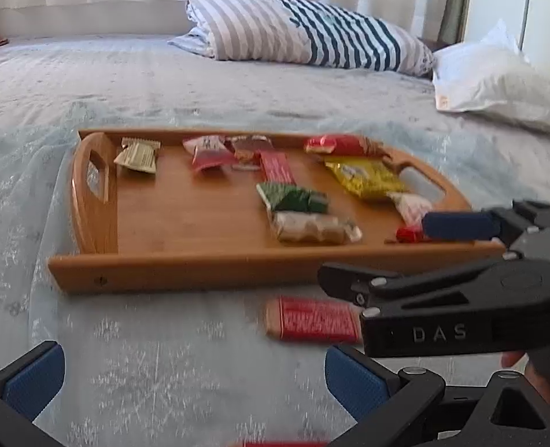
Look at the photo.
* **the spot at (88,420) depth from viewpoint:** 17.1 cm
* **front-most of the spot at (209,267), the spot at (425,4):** The spot at (209,267)
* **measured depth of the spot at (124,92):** 69.5 cm
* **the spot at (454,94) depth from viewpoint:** 110.1 cm
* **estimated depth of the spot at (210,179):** 40.6 cm
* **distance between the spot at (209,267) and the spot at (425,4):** 201.3 cm
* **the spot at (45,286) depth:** 24.0 cm
